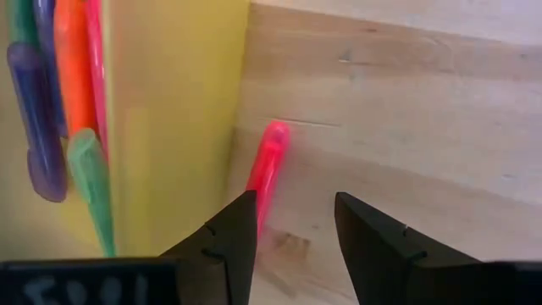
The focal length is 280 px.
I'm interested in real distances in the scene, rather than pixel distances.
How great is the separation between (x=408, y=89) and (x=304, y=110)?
3.6 cm

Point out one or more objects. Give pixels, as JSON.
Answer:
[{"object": "yellow bin", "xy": [169, 101]}]

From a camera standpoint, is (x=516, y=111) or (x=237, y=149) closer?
(x=516, y=111)

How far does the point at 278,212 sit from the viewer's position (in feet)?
0.407

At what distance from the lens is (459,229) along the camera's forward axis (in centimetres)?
10.2

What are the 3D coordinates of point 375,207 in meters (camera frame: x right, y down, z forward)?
(0.040, 0.021, 0.108)

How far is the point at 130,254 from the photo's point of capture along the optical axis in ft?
0.303

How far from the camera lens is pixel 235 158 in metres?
0.120

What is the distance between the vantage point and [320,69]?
0.313ft

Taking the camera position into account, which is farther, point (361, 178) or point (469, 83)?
point (361, 178)

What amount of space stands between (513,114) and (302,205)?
0.257ft

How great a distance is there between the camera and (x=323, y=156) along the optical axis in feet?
0.352

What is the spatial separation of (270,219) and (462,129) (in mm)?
83

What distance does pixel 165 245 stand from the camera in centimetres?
10.3

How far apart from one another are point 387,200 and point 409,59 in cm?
5.2

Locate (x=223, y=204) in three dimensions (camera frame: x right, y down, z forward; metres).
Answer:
(-0.023, 0.023, 0.128)

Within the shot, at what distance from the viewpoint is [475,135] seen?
88 millimetres

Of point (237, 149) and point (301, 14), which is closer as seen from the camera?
point (301, 14)
